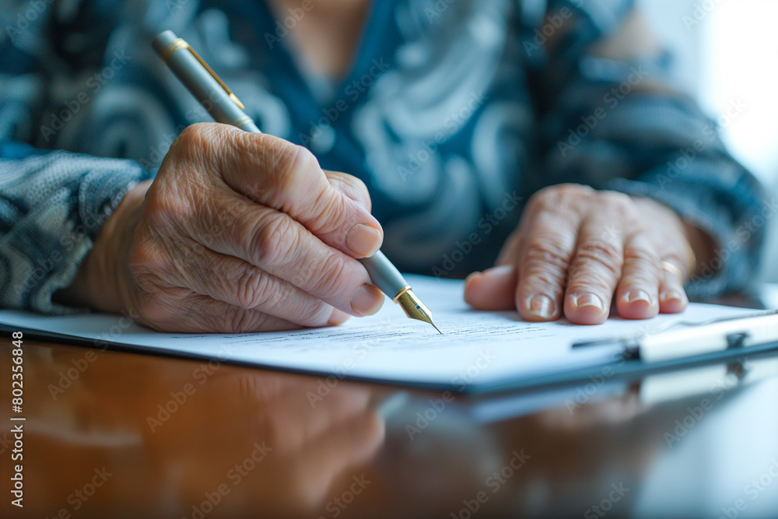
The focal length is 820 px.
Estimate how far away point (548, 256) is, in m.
0.310
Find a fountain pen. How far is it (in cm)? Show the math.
Location: (238, 119)
Edge pixels: (159, 35), (439, 331)
Apparent span = √((439 − 159)² + (331 − 35)²) = 407 px
True span ≈ 14.3 cm
Distance = focal length × true span ÷ apparent span = 820 × 14.3 ÷ 407 = 28.8 cm
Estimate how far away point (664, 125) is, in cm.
42.0
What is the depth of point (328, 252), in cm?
26.0
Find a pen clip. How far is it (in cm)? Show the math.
Location: (210, 71)
Edge pixels: (170, 43), (245, 106)
Apparent span = √((245 − 170)² + (106 − 43)²) = 98 px
True span ≈ 3.5 cm
Distance = focal length × true span ÷ apparent span = 820 × 3.5 ÷ 98 = 29.3 cm
